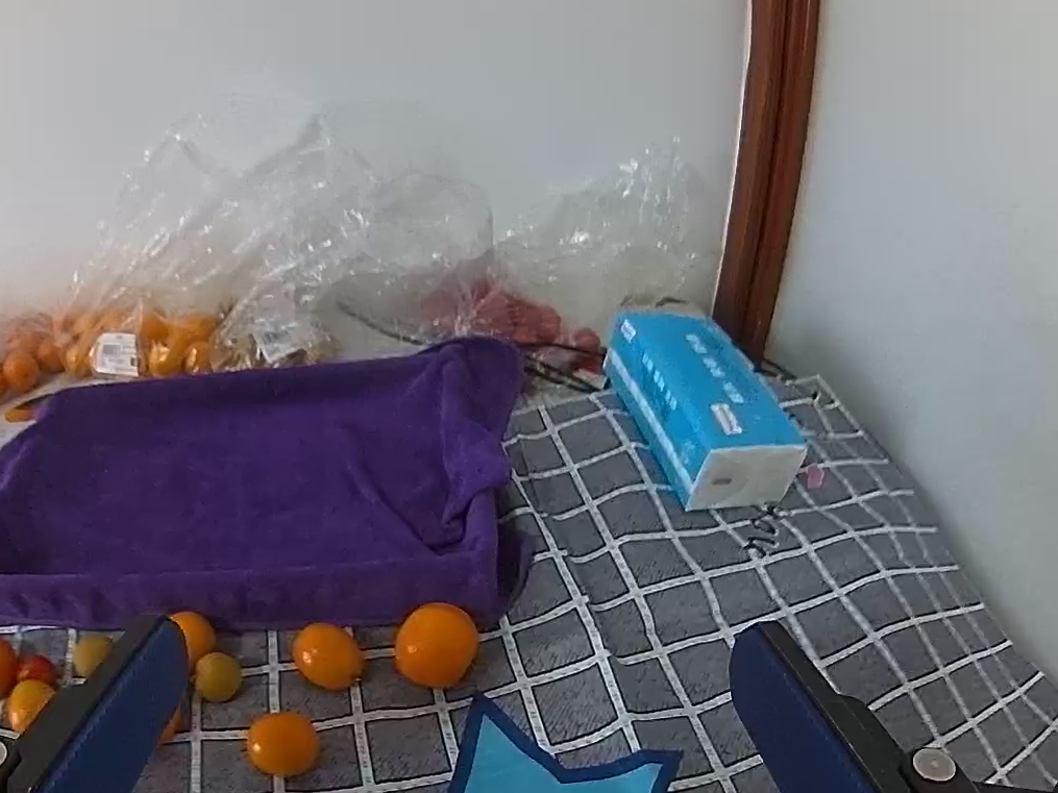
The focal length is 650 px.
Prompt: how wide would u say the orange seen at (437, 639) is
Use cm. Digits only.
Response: 3.9

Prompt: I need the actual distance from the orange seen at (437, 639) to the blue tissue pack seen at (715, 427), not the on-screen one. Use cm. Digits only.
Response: 20.9

